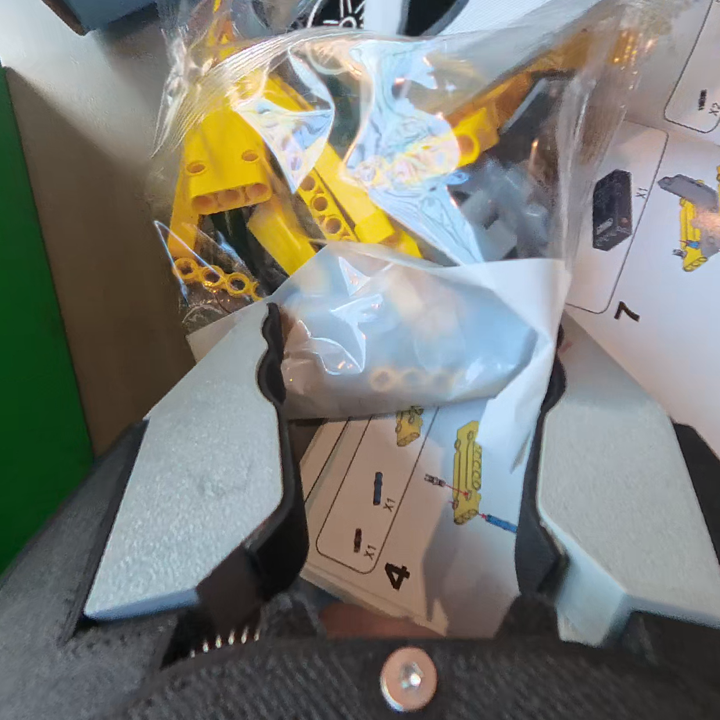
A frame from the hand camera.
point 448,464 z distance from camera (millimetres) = 138
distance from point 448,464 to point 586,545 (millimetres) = 74
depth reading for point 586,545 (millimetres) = 64
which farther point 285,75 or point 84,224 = point 84,224
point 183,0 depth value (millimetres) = 192
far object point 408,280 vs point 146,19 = point 146,19
